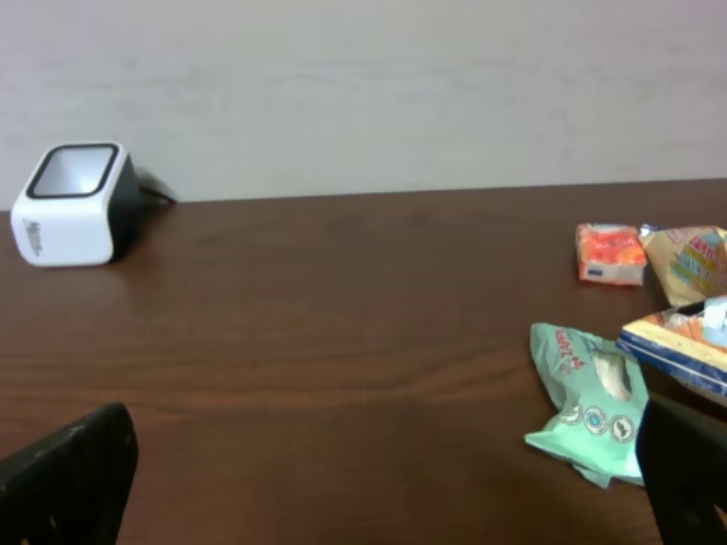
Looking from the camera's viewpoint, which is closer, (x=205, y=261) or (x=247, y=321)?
(x=247, y=321)

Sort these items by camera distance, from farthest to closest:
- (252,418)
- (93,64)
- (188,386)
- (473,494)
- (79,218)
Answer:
(93,64)
(79,218)
(188,386)
(252,418)
(473,494)

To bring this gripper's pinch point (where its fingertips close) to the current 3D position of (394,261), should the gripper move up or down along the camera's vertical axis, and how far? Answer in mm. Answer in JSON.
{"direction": "up", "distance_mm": 45}

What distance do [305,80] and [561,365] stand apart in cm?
40.8

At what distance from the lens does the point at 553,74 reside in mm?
552

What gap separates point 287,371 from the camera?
1.148 feet

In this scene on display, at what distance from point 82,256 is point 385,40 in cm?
37.5

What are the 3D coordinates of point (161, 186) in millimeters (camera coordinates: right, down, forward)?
(-242, -103, 596)

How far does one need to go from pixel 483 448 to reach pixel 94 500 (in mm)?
247

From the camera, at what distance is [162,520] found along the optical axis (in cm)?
25.8

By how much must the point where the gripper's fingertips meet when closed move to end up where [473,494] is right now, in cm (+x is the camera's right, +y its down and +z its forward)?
(5.6, 8.5, 16.8)

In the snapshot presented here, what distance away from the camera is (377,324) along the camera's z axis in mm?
393

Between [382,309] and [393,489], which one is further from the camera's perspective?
[382,309]

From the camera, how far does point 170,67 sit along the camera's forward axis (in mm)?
526

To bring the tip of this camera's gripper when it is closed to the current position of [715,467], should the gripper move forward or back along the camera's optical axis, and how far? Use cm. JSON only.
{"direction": "back", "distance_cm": 2.2}

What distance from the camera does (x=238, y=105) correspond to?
0.550m

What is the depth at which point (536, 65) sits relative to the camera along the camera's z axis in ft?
1.790

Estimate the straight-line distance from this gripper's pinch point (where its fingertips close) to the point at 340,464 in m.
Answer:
0.204

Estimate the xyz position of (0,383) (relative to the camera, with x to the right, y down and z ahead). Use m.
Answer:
(-0.253, 0.078, 0.349)

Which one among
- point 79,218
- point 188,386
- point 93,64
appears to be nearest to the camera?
point 188,386

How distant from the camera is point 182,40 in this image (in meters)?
0.514

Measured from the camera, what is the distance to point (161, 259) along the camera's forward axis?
19.34 inches

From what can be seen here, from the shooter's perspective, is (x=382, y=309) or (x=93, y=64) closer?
(x=382, y=309)

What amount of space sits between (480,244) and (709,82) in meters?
0.363

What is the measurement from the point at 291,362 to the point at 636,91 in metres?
0.515

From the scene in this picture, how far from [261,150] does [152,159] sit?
0.416ft

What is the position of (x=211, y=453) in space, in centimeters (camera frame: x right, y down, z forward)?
(-9.0, 10.7, 29.3)
